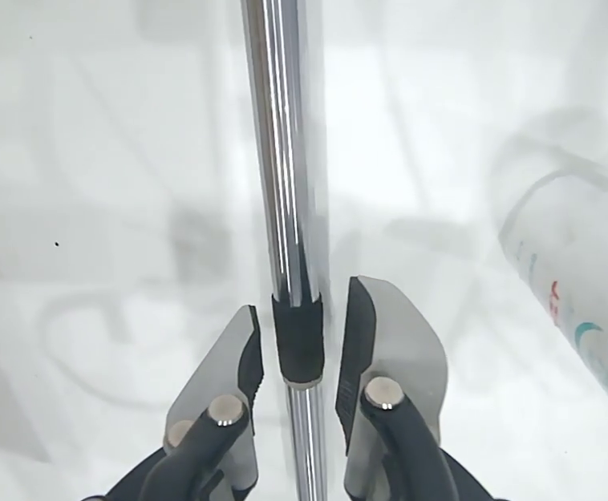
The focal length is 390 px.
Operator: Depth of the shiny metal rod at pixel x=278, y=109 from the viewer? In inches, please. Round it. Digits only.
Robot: 4
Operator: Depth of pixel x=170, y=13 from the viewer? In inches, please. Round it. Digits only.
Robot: 4
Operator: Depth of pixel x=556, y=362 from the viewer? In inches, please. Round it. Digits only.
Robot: 5
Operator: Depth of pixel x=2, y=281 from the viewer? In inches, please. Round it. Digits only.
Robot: 6
